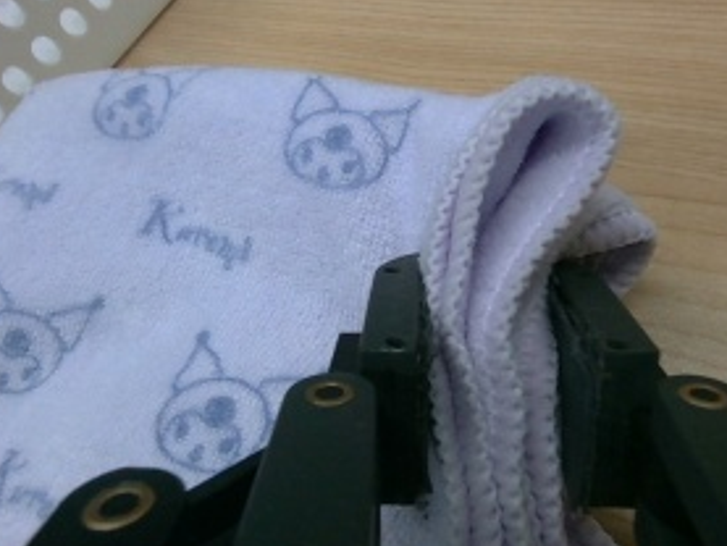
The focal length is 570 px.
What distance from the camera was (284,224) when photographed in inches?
3.89

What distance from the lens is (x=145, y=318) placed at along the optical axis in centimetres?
10.0

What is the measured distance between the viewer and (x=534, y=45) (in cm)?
15.6

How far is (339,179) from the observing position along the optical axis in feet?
0.32

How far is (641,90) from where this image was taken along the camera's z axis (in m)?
0.13

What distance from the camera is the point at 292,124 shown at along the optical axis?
11.8cm

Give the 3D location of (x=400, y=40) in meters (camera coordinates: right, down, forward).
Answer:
(0.012, -0.074, 0.180)

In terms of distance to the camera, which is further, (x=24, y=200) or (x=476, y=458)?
(x=24, y=200)

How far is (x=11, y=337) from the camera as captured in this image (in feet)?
0.41

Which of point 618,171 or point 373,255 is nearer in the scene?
point 373,255

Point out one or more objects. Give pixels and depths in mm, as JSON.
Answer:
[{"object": "stacked hems", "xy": [494, 334], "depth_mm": 81}]

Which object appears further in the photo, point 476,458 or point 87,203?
point 87,203

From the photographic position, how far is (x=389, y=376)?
71mm

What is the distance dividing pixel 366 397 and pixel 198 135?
81 mm

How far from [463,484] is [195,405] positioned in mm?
43

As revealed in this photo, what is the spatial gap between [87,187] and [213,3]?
0.14 metres

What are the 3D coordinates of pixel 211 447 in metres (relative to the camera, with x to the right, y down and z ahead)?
(-0.023, 0.027, 0.090)
